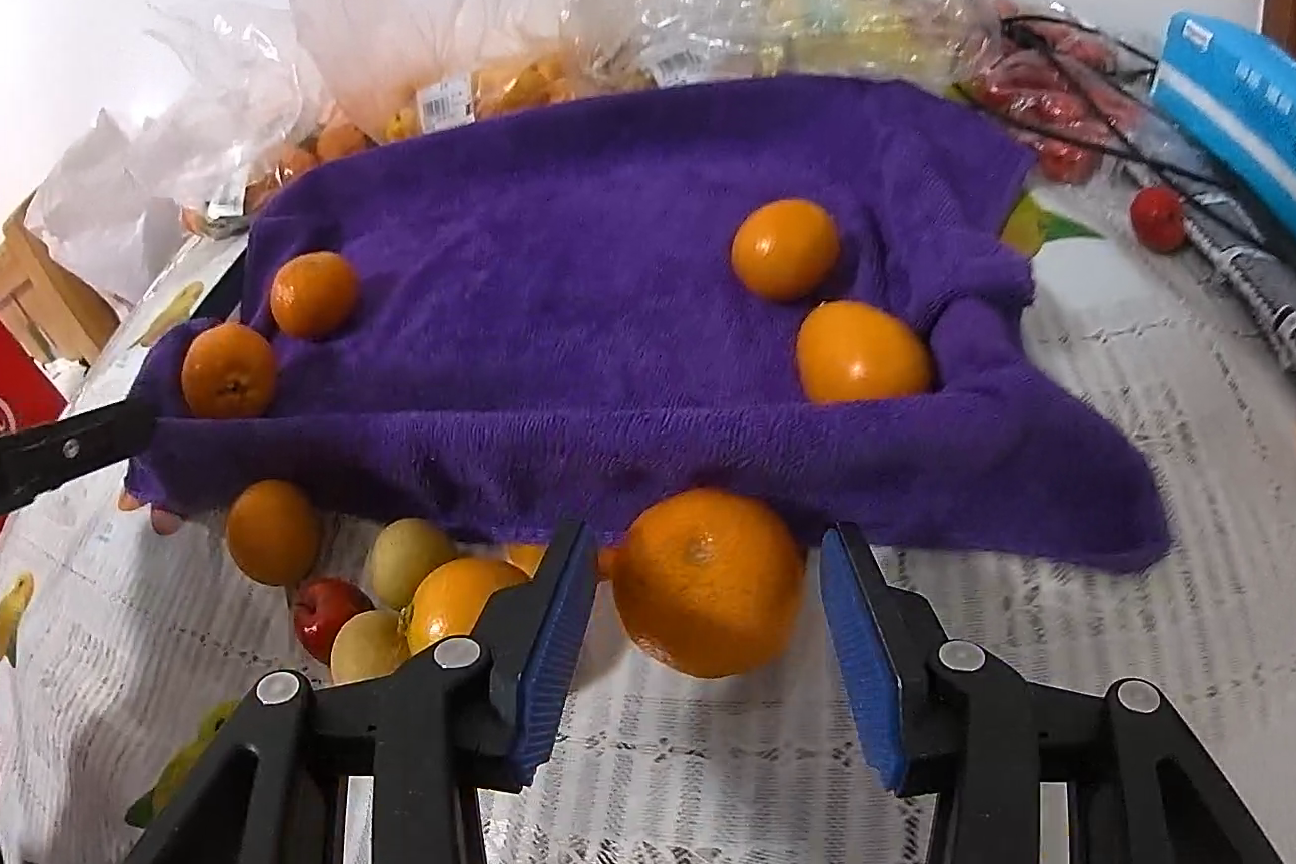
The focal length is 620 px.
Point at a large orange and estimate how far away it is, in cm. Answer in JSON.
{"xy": [709, 581], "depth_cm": 11.5}
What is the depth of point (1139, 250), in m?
0.201
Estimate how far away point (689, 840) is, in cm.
10.3
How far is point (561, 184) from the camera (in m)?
0.284
